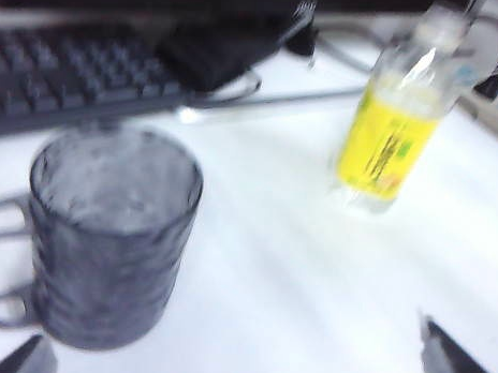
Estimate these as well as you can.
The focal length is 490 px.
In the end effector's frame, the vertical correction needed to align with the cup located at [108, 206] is 0.057 metres down.
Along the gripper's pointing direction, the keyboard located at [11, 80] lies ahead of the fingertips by 0.274 metres.
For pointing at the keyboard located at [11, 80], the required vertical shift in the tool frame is down.
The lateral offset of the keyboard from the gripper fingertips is 0.193 metres to the left.
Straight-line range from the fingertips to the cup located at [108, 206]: 0.156 metres.
